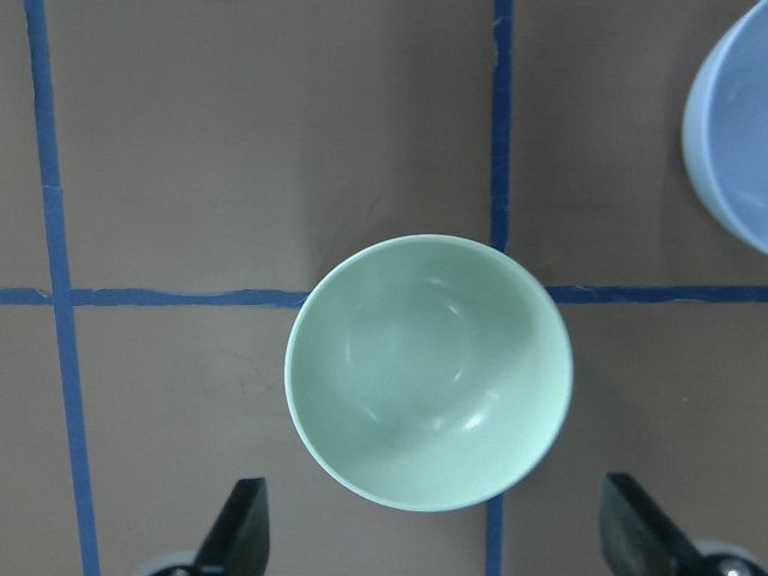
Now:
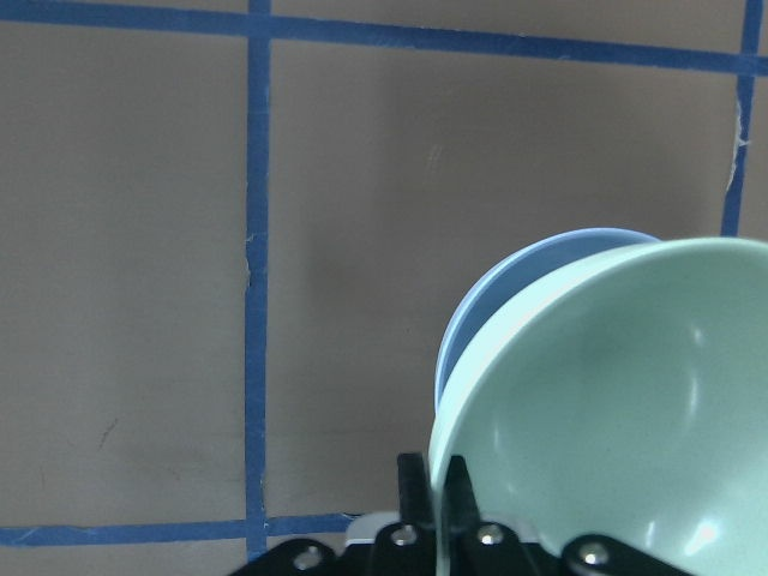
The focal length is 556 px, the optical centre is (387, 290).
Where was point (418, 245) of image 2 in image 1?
[650, 23]
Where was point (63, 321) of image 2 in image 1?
[337, 103]
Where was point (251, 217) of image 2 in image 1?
[500, 1]
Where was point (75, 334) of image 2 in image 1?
[347, 115]
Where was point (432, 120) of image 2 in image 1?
out of view
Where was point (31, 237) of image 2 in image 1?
[312, 25]
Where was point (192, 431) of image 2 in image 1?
[445, 205]
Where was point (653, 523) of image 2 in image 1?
out of view
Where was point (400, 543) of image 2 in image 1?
on the gripper
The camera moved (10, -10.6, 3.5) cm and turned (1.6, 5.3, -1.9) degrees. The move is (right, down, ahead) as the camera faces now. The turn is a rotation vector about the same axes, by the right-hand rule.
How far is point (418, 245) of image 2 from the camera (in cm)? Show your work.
Same point in image 1: (650, 23)
Lens distortion: small
Corrected for the turn = (650, 23) rotated by (-1.6, -5.3, 1.9) degrees = (595, 59)
Parallax in y = 59 − 245 = -186 px
Pixels from centre = 59 − 290 = -231 px
Depth = (focal length × move down − pixels from centre × move ahead) / parallax = (556 × (-10.6) − (-231) × 3.5) / (-186) = (-5893.6 − (-808.5)) / (-186) = -5085.1 / (-186) = 27.3 cm
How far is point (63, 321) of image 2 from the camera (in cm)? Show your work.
Same point in image 1: (337, 103)
Lens distortion: small
Corrected for the turn = (337, 103) rotated by (-1.6, -5.3, 1.9) degrees = (291, 116)
Parallax in x = 291 − 63 = 228 px
Pixels from centre = 291 − 387 = -96 px
Depth = (focal length × move right − pixels from centre × move ahead) / parallax = (556 × 10 − (-96) × 3.5) / 228 = (5560 − (-336)) / 228 = 5896 / 228 = 25.9 cm
